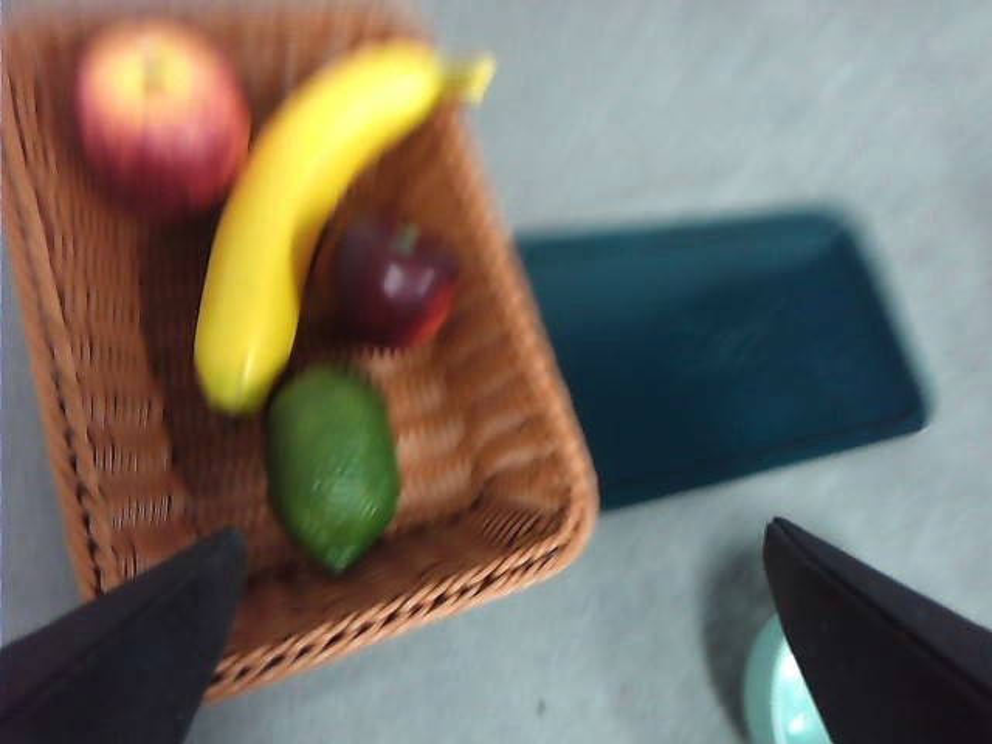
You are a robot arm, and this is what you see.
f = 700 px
Suppose the image is a map with north at the top. Is the maroon fruit at [389, 279] north of the avocado? yes
Is 'go left' good advice for getting the gripper to the red apple, judging by the camera view? yes
If the image were mirrored left-to-right, which side would the red apple be on relative to the maroon fruit at [389, 279], right or left? right
Were the maroon fruit at [389, 279] dragged directly away from the gripper, would it drift left or right in this view? left
From which side should air be blown at the avocado to move it away from the photo's middle, right or left? right
